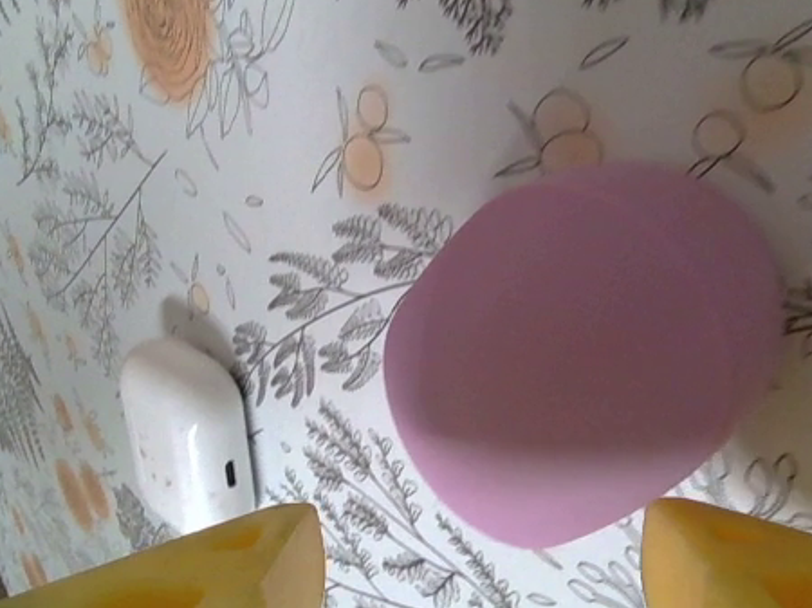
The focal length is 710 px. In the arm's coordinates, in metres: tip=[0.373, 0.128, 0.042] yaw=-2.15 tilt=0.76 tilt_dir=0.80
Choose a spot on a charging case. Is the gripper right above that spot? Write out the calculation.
Charging case: pixel (183, 401)
Spot straight below the gripper: (501, 520)
Gap right in the image ≈ -0.116 m
Gap up in the image ≈ -0.027 m (as if seen from straight overhead; perspective puts the point's pixel above the landing spot)
Image right, in the arm's axes = (cos(yaw), sin(yaw)) = (cos(-2.15), sin(-2.15)) = (-0.547, -0.837)
Image up, in the arm's axes = (-sin(yaw), cos(yaw)) = (0.837, -0.547)
Move = gap right * image right + gap up * image up = -0.116 * (-0.547, -0.837) + (-0.027) * (0.837, -0.547) = (0.041, 0.112) m
New position = tip + move = (0.373, 0.128) + (0.041, 0.112) = (0.414, 0.240) m
Distance to move = sqrt(0.041^2 + 0.112^2) = 0.119 m
Lined up (within 0.02 m)? 0.119 >= 0.02, so no
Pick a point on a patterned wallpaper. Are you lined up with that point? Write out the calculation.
Patterned wallpaper: pixel (213, 74)
Spot straight below the gripper: (501, 520)
Gap right in the image ≈ -0.107 m
Gap up in the image ≈ 0.056 m
Image right, in the arm's axes = (cos(yaw), sin(yaw)) = (cos(-2.15), sin(-2.15)) = (-0.547, -0.837)
Image up, in the arm's axes = (-sin(yaw), cos(yaw)) = (0.837, -0.547)
Move = gap right * image right + gap up * image up = -0.107 * (-0.547, -0.837) + 0.056 * (0.837, -0.547) = (0.105, 0.059) m
New position = tip + move = (0.373, 0.128) + (0.105, 0.059) = (0.478, 0.187) m
Distance to move = sqrt(0.105^2 + 0.059^2) = 0.120 m
Lined up (within 0.02 m)? 0.120 >= 0.02, so no
